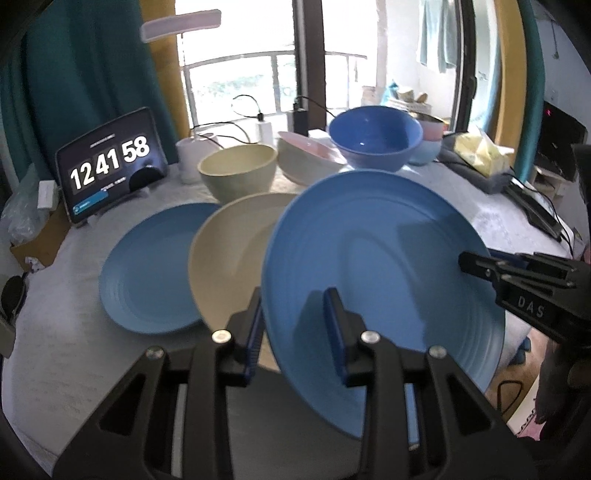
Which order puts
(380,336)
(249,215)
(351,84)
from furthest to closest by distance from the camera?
(351,84), (249,215), (380,336)

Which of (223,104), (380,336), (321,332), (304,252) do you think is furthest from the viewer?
(223,104)

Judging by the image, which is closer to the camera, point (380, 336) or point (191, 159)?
point (380, 336)

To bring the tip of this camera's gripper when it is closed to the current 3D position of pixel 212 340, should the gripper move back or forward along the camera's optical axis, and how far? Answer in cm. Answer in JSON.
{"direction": "back", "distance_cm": 5.7}

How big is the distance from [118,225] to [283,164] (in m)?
0.300

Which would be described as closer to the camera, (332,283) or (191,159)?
(332,283)

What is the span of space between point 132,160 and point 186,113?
0.160 meters

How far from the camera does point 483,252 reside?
0.146 m

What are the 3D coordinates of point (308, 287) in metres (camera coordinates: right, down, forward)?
(0.008, 0.028, 0.127)

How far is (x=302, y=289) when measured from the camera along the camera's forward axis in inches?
4.90

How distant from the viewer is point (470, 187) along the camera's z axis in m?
0.340

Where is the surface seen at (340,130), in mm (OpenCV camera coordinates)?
(85, -199, 378)

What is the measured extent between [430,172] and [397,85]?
11.55 inches

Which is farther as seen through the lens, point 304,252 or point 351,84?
point 351,84

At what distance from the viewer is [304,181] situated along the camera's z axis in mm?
325

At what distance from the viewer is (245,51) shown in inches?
54.95

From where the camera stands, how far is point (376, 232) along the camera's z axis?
0.532ft

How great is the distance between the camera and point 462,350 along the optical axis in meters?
0.113

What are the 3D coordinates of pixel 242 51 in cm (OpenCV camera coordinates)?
(-43.8, -157.8, 138.7)

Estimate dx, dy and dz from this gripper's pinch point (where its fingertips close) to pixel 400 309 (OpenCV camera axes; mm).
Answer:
(72, 13, 4)

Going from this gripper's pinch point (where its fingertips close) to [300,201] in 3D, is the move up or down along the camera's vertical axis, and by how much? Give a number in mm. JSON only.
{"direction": "up", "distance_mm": 58}

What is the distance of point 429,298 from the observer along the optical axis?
0.140m

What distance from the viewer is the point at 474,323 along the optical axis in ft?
0.401

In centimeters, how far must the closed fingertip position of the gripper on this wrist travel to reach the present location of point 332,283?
2.6

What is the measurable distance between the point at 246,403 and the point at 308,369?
85 mm

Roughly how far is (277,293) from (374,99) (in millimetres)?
2441
